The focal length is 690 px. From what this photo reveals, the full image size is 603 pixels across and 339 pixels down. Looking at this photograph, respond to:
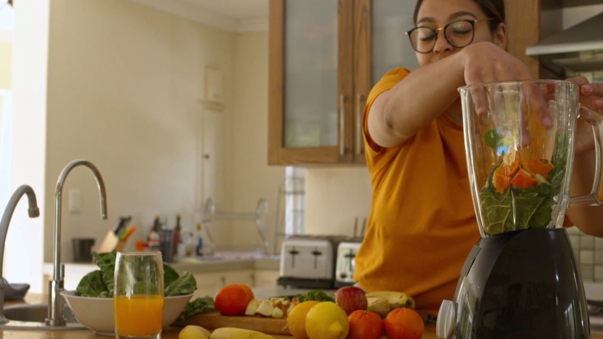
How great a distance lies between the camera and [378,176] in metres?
1.33

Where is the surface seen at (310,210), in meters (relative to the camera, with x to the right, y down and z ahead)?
(0.04, 0.19, 3.15)

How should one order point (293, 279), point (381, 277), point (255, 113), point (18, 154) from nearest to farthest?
1. point (381, 277)
2. point (293, 279)
3. point (18, 154)
4. point (255, 113)

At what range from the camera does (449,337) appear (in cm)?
80

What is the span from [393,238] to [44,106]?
265 centimetres

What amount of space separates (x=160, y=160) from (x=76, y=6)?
1022 mm

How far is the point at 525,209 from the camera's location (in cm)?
74

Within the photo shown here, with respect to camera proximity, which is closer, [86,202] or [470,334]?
[470,334]

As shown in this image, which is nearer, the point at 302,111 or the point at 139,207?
the point at 302,111

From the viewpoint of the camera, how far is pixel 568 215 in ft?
3.88

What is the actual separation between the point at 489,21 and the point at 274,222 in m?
3.32

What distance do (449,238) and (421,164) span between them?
0.15 m

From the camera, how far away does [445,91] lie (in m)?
0.98

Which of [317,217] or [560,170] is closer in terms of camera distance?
[560,170]

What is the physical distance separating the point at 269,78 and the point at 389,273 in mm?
1689

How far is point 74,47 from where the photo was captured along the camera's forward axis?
3.61 m

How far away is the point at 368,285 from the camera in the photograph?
1.35 m

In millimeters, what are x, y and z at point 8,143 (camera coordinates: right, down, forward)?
(-1899, -167, 4461)

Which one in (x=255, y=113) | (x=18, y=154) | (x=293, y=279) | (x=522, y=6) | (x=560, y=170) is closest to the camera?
(x=560, y=170)

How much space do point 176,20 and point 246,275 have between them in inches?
66.5

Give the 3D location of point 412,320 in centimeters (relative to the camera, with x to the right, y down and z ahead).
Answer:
(16, 21, 97)

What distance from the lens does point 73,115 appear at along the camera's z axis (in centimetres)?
360

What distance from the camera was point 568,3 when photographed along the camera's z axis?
2439mm
